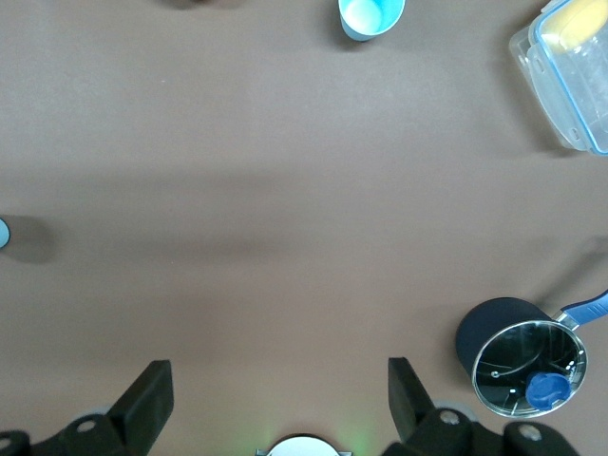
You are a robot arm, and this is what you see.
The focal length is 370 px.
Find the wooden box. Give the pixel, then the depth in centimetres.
not visible
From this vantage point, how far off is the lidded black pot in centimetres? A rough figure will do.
59
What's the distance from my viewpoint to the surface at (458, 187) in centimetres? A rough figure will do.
56
